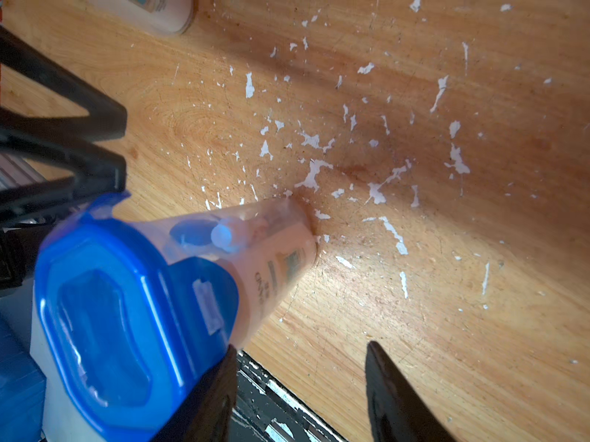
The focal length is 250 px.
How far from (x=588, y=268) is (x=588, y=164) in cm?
5.6

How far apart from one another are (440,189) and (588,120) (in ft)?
0.257

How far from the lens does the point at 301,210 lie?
213mm

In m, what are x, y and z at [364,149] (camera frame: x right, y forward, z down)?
(0.052, 0.184, -0.051)

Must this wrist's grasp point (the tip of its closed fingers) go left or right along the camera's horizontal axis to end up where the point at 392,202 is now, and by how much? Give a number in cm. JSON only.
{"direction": "right", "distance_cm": 6.9}

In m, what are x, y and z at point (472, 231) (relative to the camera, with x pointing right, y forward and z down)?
(0.118, 0.161, 0.006)

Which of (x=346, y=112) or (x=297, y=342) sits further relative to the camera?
(x=297, y=342)

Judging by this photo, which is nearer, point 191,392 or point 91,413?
point 191,392

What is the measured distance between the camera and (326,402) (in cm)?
22.8

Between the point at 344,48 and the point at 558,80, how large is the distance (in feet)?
0.425

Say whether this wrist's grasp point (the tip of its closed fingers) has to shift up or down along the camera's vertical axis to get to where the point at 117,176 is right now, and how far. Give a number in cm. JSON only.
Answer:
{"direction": "up", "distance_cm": 6.5}

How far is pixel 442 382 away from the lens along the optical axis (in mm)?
182

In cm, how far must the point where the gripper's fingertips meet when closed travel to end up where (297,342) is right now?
14.8

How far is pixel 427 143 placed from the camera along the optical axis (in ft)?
0.543

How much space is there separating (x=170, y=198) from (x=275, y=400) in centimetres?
22.9

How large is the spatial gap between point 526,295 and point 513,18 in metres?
0.156

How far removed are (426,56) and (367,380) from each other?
0.181m

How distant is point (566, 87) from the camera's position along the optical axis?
0.434ft

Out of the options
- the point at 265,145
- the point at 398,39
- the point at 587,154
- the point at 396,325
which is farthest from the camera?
the point at 265,145

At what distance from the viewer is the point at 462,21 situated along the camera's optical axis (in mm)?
148

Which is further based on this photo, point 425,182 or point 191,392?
point 425,182

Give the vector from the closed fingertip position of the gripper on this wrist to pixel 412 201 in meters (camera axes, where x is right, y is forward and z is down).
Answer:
(0.081, 0.078, -0.062)

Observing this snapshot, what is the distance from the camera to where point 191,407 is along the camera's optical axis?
0.067 metres

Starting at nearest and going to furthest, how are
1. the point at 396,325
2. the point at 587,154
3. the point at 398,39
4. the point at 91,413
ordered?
the point at 91,413, the point at 587,154, the point at 398,39, the point at 396,325

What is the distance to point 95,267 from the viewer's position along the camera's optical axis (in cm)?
8.4

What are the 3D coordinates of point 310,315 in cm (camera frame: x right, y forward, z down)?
(1.4, 22.4, 7.9)

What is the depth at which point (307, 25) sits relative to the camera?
190 millimetres
